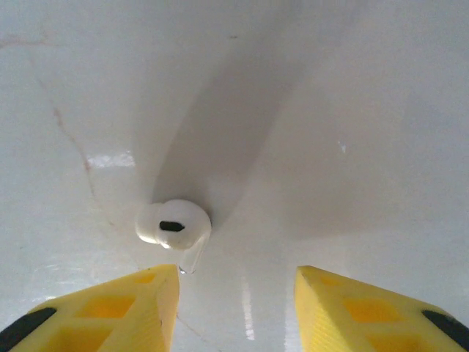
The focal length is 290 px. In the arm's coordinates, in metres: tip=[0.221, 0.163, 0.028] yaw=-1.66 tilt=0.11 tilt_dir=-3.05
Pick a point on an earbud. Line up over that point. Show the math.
Earbud: pixel (174, 226)
Where the gripper would land: (236, 249)
Offset right in the picture ~ -0.019 m
Offset up in the picture ~ 0.018 m
Picture right, in the arm's axes = (cos(yaw), sin(yaw)) = (cos(-1.66), sin(-1.66)) = (-0.089, -0.996)
Picture up, in the arm's axes = (-sin(yaw), cos(yaw)) = (0.996, -0.089)
Move = offset right * picture right + offset up * picture up = -0.019 * (-0.089, -0.996) + 0.018 * (0.996, -0.089) = (0.020, 0.017) m
New position = tip + move = (0.221, 0.163) + (0.020, 0.017) = (0.241, 0.180) m
Distance to move = sqrt(0.020**2 + 0.017**2) = 0.026 m
Lined up to begin with (within 0.02 m)? 0.026 >= 0.02, so no
